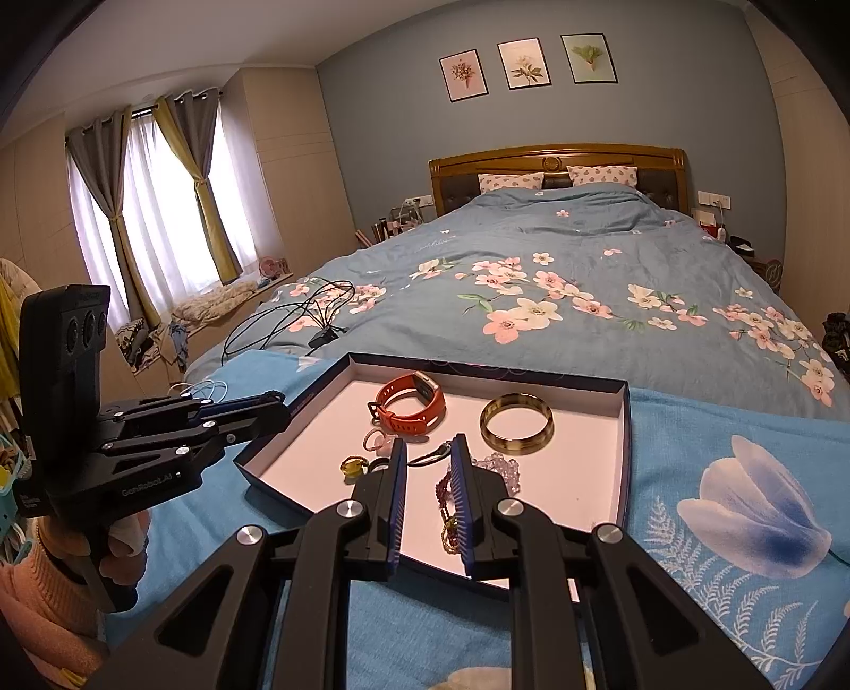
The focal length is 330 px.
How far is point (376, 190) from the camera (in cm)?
252.3
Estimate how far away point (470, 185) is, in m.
2.009
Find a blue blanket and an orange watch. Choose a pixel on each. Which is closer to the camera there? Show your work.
Blue blanket: at (588, 278), depth ≈ 73.4 cm
Orange watch: at (414, 425), depth ≈ 27.6 cm
Depths: 27.6 < 73.4
Answer: orange watch
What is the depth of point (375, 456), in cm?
27.3
